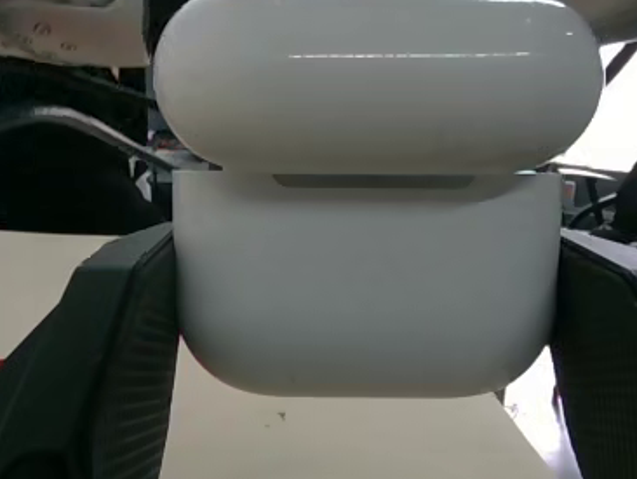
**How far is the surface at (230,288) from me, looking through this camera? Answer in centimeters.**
8.7 cm

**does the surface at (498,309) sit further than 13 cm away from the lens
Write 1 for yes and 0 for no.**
0

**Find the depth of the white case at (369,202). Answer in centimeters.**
8.5 cm

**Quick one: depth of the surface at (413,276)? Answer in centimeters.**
8.6 cm

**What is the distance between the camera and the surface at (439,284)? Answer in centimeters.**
8.6 cm

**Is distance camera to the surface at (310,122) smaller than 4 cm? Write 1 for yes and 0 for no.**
0

